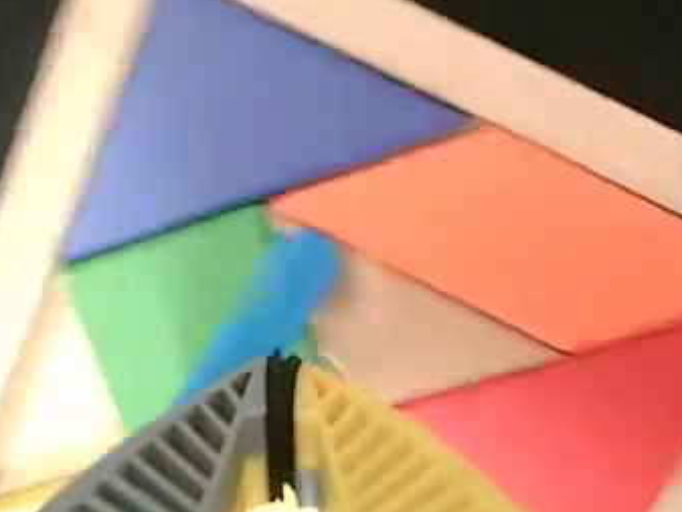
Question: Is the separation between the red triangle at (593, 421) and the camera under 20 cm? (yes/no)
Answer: yes

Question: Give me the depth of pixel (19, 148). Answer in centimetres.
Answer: 14.3 cm

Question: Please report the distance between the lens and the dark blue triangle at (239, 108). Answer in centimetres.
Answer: 13.6 cm

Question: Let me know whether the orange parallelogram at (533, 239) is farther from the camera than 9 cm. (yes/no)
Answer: yes

